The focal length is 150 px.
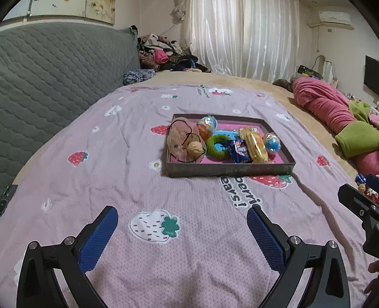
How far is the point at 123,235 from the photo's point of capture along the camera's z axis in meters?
0.190

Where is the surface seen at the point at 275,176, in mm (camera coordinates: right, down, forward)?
(201, 51, 316)

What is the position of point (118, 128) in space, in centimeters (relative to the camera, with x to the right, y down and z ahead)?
(-22.3, -8.1, 44.7)

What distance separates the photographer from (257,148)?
316 millimetres

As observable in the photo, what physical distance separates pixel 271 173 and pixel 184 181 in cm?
20.2

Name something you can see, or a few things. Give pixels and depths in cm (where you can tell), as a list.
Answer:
- blue-and-clear ball [273,141]
- yellow wrapped cake [255,145]: 32.0 cm
- green ring [217,146]
- pink strawberry-print blanket [126,151]: 36.0 cm
- walnut [195,148]: 32.9 cm
- blue snack packet [240,151]: 32.4 cm

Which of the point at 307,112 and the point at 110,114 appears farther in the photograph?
the point at 307,112

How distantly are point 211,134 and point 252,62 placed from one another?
2.632m

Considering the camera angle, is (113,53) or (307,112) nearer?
(307,112)

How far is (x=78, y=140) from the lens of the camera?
0.379 meters

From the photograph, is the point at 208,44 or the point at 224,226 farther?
the point at 208,44

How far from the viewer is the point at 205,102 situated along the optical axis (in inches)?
24.67

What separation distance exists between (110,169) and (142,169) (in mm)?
72

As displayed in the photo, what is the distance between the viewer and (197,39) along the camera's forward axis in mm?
2001

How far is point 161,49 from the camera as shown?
5.044ft

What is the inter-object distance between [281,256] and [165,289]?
159 mm

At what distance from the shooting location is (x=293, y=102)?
0.889 metres

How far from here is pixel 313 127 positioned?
1.914 ft
